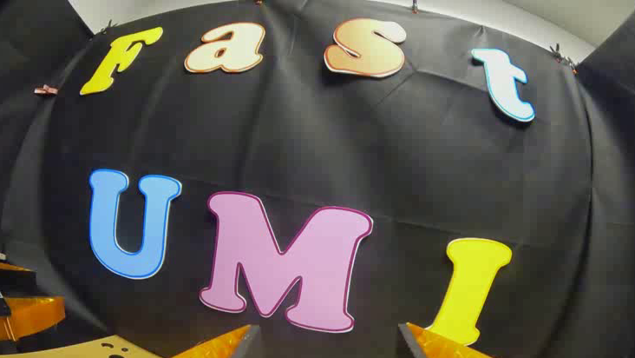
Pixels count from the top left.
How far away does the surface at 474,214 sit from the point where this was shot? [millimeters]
494
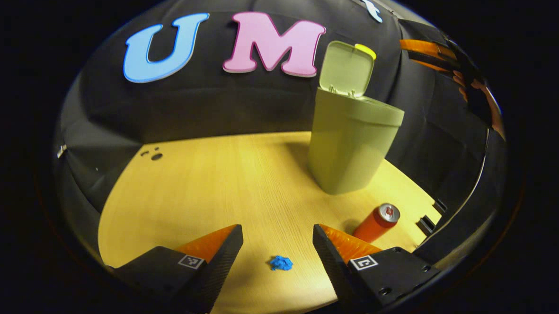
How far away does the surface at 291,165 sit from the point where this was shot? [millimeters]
478
